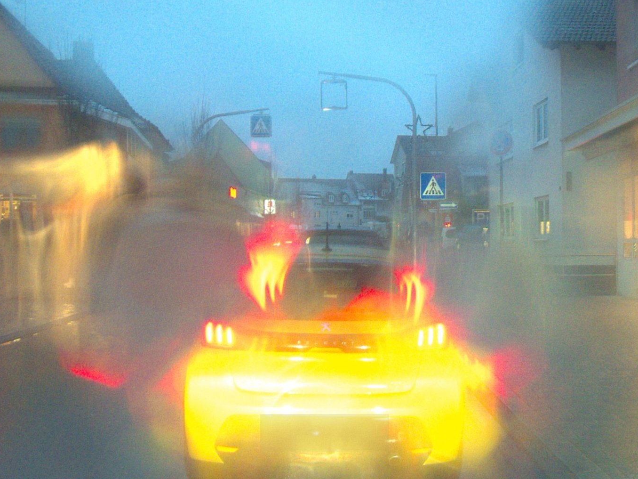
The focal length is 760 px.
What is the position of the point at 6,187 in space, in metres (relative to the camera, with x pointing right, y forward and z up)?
(-13.88, 34.32, 2.19)

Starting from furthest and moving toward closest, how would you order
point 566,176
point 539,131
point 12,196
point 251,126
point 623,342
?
point 12,196, point 251,126, point 539,131, point 566,176, point 623,342

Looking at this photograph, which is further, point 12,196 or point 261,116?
point 12,196

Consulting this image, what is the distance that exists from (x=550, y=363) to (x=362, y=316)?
5.03 m

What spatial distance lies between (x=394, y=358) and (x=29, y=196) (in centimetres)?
3297

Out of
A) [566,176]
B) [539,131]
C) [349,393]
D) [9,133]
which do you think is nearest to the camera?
[349,393]

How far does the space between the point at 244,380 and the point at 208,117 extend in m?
30.0

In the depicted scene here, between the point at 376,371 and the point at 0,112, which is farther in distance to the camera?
the point at 0,112

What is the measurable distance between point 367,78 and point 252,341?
1868cm

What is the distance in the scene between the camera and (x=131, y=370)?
8672 millimetres

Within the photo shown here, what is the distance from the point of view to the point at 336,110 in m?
22.2

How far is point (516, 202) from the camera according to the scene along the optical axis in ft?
84.4

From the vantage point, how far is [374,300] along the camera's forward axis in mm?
4378

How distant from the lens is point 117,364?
9313mm

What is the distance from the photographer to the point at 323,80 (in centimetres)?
2224

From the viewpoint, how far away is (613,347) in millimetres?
9381

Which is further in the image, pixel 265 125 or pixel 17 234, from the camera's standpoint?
pixel 17 234

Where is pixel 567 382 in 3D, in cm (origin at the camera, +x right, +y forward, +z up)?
(254, 766, -139)

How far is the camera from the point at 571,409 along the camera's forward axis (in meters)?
6.51

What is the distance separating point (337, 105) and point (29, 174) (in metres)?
18.2

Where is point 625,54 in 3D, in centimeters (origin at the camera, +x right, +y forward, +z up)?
(675, 1650, 389)

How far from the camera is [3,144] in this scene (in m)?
38.2

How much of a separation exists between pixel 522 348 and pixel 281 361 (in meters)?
6.24
